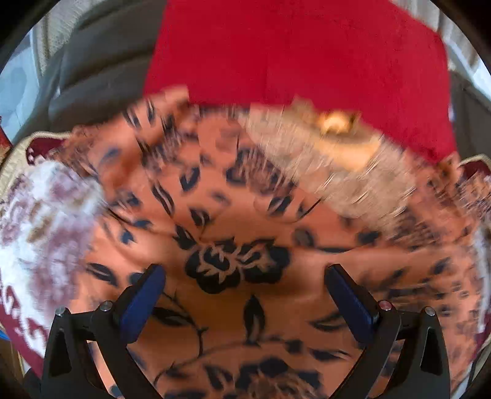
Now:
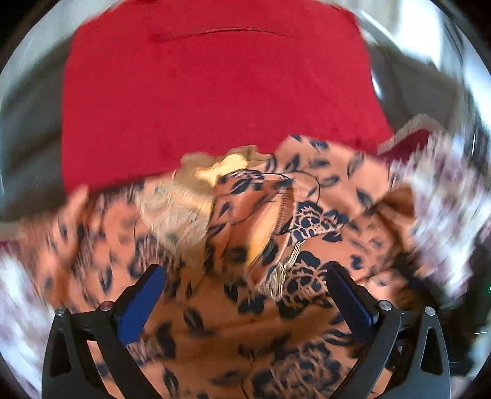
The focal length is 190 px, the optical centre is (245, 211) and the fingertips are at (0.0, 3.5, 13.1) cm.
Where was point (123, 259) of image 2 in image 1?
[219, 162]
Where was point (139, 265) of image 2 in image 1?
[240, 172]
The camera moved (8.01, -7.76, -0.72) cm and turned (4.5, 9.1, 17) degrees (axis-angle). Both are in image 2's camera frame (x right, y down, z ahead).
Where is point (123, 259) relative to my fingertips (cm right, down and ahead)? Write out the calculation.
Same point in image 1: (219, 162)
Lens distortion: too large to triangulate
Depth by eye ~ 18.9 cm
Right of the camera ~ -14.6 cm
Down from the camera ~ 5.7 cm
From the fingertips = (right, down, depth) - fingertips = (-14.6, 5.7, 18.9) - (0.0, 3.5, 13.1) = (-14.6, 2.2, 5.8) cm
If I closed now, would that point be between the fingertips? no
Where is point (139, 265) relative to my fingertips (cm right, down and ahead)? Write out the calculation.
Same point in image 1: (240, 172)
Lens distortion: too large to triangulate
Depth by eye ~ 18.9 cm
Right of the camera ~ -12.2 cm
Down from the camera ~ 6.2 cm
From the fingertips = (right, down, depth) - fingertips = (-12.2, 6.2, 18.9) - (0.0, 3.5, 13.1) = (-12.2, 2.7, 5.8) cm
If I closed now, would that point be between the fingertips? no
